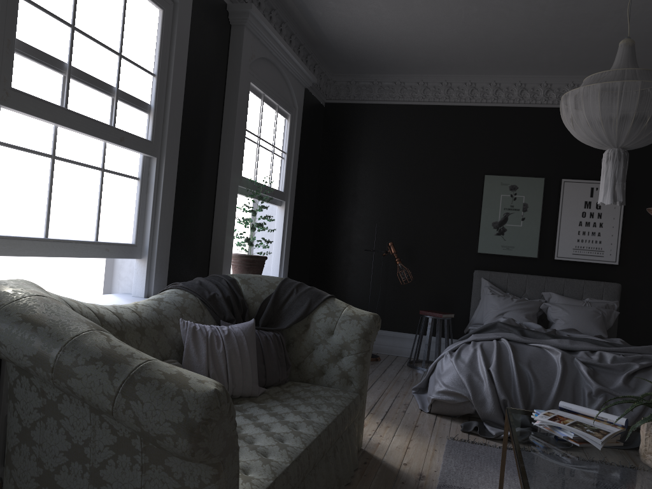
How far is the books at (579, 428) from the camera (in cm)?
267.0
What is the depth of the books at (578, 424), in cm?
274.2
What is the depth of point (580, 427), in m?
2.720
